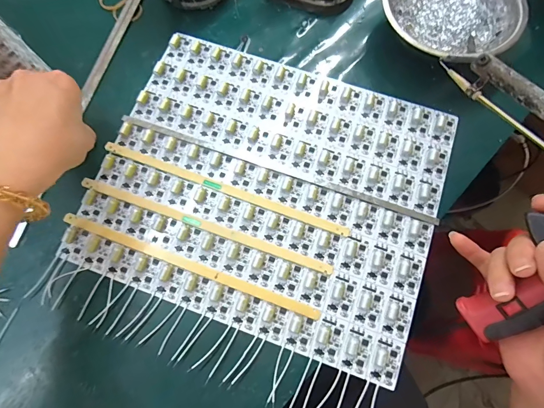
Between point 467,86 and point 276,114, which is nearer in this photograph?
point 467,86

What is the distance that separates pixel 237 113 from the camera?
30.9 cm

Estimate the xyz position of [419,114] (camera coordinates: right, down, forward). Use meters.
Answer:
(0.137, -0.084, 0.302)

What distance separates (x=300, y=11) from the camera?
0.346 metres

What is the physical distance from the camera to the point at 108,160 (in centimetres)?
29.3

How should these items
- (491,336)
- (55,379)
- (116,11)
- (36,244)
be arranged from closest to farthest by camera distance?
(491,336)
(55,379)
(36,244)
(116,11)

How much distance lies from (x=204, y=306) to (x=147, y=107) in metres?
0.194

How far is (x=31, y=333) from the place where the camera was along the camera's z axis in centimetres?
25.9

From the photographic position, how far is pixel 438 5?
1.086ft

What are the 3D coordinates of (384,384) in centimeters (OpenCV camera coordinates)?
(8.4, 13.6, 24.4)

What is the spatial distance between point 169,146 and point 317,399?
24.1 cm

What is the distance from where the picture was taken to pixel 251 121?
12.06 inches

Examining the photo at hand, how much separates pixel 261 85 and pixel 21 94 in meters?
0.192

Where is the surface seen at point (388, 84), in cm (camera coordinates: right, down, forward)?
(12.9, -13.4, 36.1)

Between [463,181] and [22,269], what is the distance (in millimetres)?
388

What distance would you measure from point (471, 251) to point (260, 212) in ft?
0.558

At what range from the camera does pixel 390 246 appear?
27.1cm

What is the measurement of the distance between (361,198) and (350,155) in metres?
0.042

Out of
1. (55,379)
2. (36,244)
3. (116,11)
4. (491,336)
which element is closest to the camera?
(491,336)

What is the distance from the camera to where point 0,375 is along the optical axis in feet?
0.823

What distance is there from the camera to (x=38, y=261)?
0.909 ft

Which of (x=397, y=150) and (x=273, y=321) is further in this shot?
(x=397, y=150)
